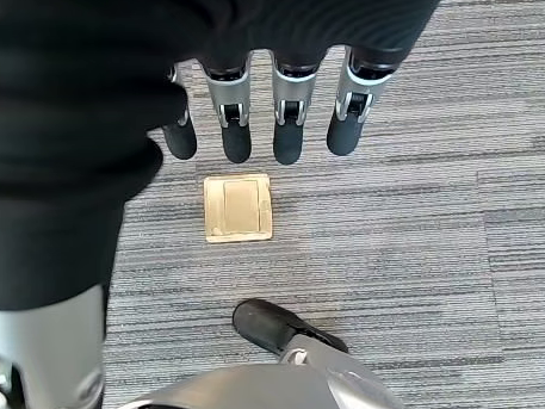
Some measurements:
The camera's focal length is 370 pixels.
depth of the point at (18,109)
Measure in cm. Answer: Around 4.2 centimetres
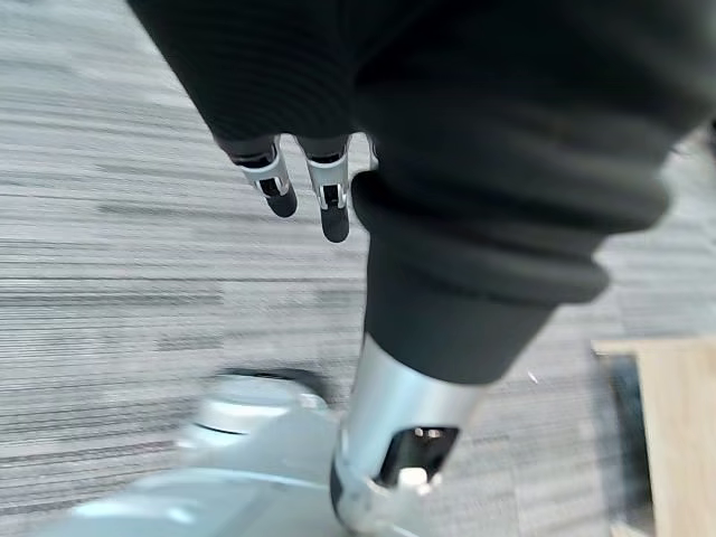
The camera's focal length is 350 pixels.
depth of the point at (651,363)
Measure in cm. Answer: Around 67.1 centimetres
